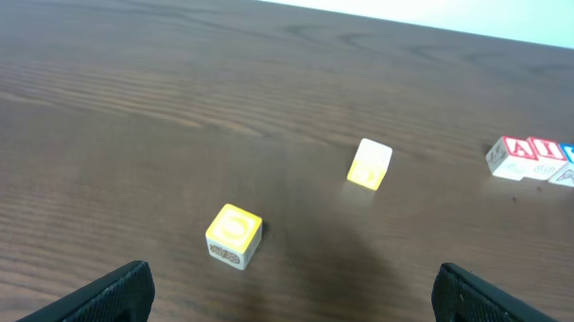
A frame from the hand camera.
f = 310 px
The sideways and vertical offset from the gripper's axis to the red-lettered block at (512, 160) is 21.8 cm to the right and 5.0 cm down.
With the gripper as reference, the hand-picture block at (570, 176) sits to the right.
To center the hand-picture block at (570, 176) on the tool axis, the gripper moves 28.5 cm to the right and 6.9 cm down.
